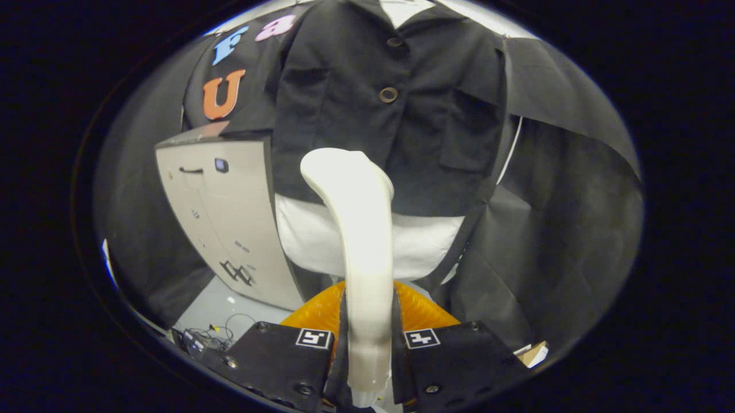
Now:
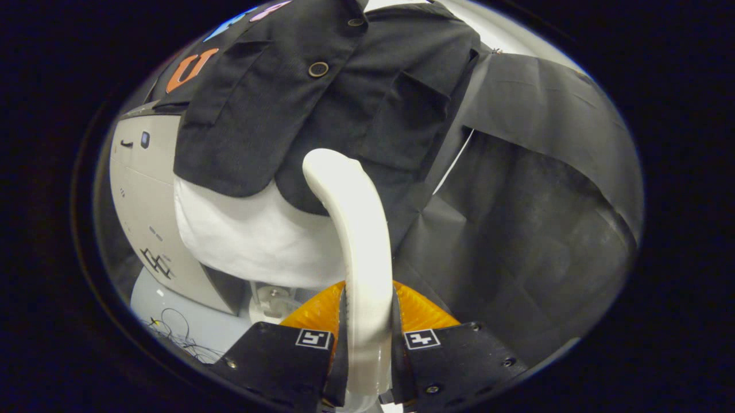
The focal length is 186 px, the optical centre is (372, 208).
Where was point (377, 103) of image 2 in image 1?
[444, 118]
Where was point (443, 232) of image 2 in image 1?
[510, 221]
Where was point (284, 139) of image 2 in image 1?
[379, 159]
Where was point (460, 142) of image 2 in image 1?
[512, 130]
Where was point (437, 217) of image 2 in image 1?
[503, 207]
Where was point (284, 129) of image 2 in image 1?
[377, 150]
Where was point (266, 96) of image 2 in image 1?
[350, 122]
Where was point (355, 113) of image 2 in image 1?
[432, 132]
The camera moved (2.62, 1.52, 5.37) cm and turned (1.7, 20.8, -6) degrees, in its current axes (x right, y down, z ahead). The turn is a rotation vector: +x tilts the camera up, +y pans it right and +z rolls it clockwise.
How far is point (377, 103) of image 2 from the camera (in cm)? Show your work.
Match in image 1: (444, 118)
Lens distortion: too large to triangulate
Estimated depth ≈ 16.8 cm
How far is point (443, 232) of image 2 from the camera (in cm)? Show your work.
Match in image 1: (510, 221)
Lens distortion: too large to triangulate
Estimated depth ≈ 74.6 cm
